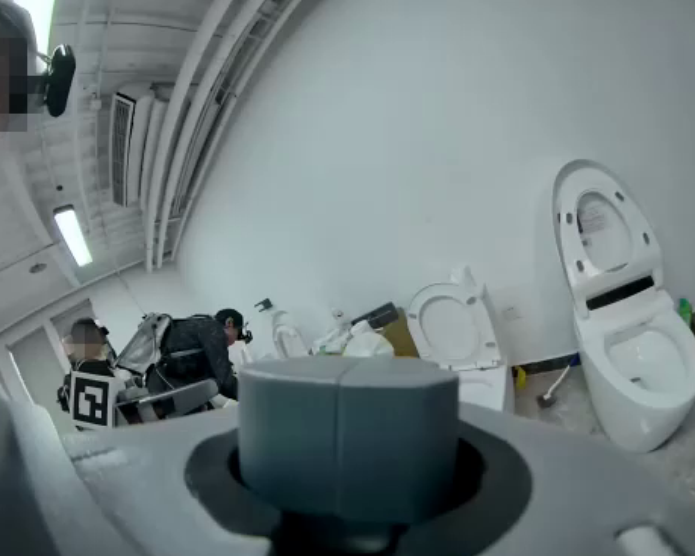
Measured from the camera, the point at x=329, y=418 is 55mm away.
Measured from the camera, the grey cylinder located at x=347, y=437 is 53mm away.
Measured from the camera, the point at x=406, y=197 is 1127mm away.
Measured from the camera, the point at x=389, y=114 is 1001mm away.
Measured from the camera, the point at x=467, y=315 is 858mm away.
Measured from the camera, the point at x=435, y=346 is 984mm away.
